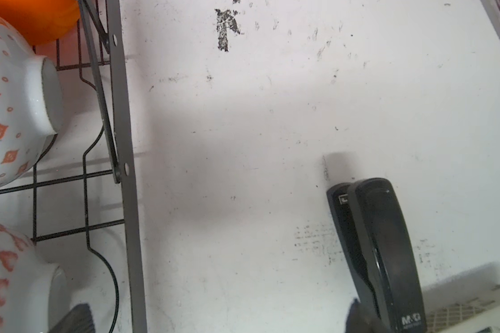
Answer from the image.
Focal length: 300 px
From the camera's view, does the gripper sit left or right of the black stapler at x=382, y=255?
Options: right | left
left
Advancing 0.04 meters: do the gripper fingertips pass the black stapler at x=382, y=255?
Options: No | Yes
No
